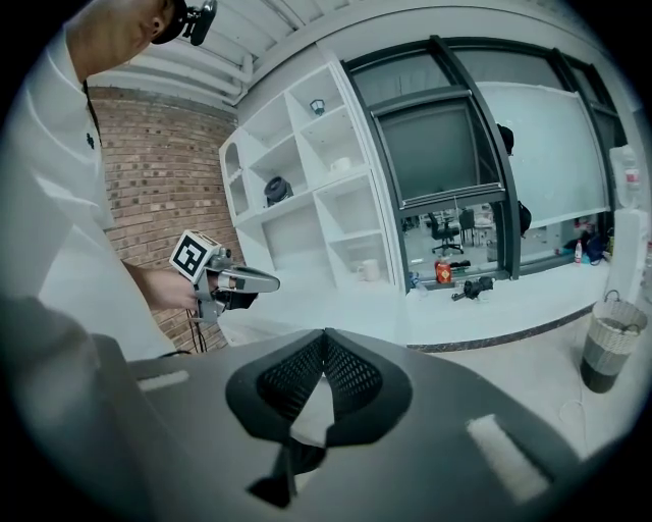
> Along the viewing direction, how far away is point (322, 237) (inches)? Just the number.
42
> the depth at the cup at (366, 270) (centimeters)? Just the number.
73
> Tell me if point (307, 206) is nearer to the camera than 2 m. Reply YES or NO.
YES
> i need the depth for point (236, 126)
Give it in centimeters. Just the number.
118
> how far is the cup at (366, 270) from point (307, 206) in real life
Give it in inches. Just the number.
25
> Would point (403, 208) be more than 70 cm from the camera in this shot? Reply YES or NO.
YES
